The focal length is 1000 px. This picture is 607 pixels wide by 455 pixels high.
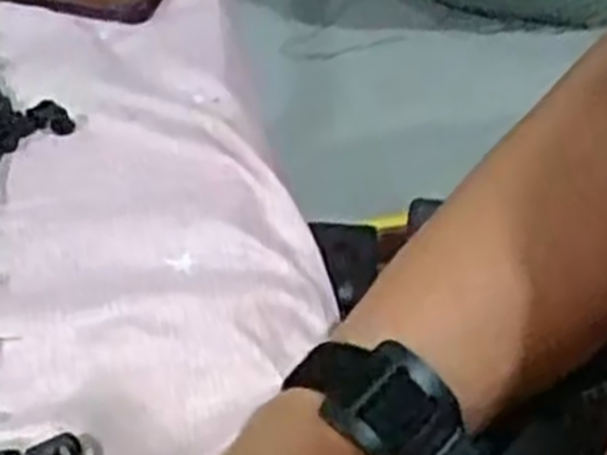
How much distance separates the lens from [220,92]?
1.662ft

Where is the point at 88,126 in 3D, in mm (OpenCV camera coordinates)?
(-106, -50, 496)

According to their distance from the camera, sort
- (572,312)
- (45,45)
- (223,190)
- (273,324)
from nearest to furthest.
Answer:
(572,312) < (273,324) < (223,190) < (45,45)

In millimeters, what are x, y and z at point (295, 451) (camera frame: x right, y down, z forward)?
(-2, 70, 315)

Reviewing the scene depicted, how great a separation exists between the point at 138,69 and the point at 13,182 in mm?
89

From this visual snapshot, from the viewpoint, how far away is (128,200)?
18.11 inches

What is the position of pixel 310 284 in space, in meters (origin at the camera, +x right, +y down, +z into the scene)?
(0.003, 0.025, 0.435)

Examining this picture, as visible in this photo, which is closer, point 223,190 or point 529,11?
point 223,190

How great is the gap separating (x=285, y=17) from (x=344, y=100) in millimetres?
155

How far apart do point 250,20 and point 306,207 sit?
271 mm

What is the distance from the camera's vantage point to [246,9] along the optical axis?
1350 millimetres

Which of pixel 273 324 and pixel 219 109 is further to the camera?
pixel 219 109

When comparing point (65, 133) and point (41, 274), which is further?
point (65, 133)

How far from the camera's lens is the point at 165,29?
54.8cm

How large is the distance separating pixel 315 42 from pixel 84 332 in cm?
97.2

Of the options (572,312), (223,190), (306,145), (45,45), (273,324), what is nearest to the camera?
(572,312)

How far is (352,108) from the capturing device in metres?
1.303

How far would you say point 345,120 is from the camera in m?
1.294

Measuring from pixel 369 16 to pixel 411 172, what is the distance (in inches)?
9.11

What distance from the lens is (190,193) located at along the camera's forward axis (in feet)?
1.512

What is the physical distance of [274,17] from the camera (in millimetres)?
1360

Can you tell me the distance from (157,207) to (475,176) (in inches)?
6.09

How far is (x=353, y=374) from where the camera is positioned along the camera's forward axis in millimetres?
328
